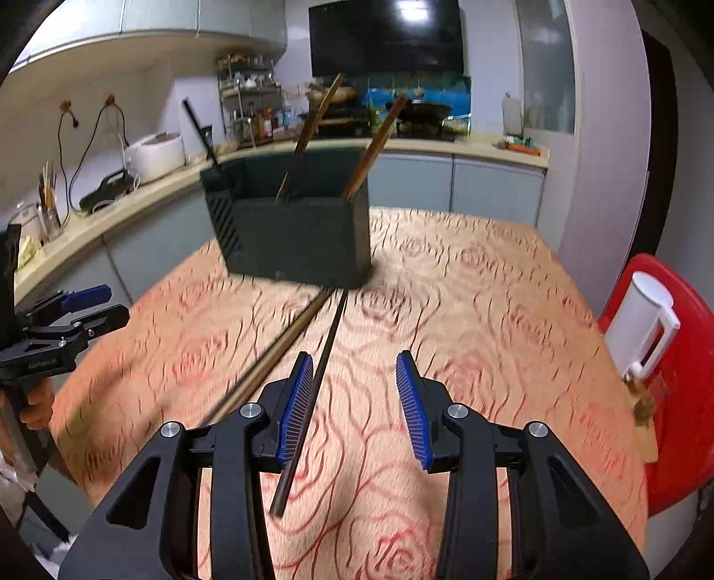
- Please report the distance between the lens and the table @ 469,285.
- about 13 inches
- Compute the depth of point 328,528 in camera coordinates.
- about 5 inches
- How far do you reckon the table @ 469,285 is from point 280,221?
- about 10 inches
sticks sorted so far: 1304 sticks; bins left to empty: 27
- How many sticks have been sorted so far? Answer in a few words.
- 1304 sticks
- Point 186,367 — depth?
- about 9 inches
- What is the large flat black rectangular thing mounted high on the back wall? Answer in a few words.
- A TV screen
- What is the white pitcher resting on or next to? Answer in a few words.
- Next to the red chair
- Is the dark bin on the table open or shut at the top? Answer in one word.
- Open
